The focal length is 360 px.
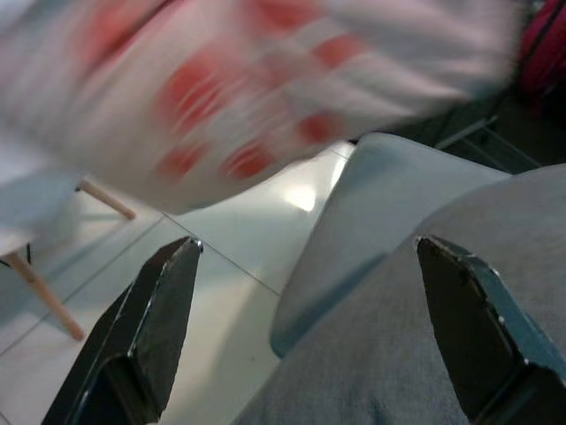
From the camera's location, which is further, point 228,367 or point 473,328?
point 228,367

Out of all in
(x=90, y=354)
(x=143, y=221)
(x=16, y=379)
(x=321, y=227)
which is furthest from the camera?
(x=143, y=221)

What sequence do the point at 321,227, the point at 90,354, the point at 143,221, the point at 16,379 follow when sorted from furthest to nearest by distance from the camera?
the point at 143,221, the point at 16,379, the point at 321,227, the point at 90,354

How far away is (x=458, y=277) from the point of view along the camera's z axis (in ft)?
0.285

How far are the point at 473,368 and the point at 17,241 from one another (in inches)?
26.31

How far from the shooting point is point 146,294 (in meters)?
0.077

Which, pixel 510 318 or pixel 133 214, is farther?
pixel 133 214

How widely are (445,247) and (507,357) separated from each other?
0.033 m

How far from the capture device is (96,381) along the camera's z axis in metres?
0.063

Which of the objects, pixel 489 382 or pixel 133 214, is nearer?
pixel 489 382

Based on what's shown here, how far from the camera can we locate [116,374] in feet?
0.218

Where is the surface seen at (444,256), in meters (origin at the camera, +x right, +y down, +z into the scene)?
(0.042, 0.012, 0.094)

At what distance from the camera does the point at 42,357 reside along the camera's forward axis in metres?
0.838

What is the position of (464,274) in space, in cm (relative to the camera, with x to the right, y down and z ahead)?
(4.2, 1.5, 8.5)

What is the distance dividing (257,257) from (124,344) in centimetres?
93.2

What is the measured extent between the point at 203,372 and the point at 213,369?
2.3 centimetres

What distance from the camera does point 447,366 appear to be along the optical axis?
3.59 inches

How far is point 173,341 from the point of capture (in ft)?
0.292

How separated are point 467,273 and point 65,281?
1.040 meters

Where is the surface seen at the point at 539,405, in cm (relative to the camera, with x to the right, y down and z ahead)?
(4.7, 3.6, 6.7)

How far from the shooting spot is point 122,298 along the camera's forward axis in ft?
0.257

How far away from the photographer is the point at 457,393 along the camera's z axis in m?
0.085

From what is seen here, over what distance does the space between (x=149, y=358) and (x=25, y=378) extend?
38.90 inches
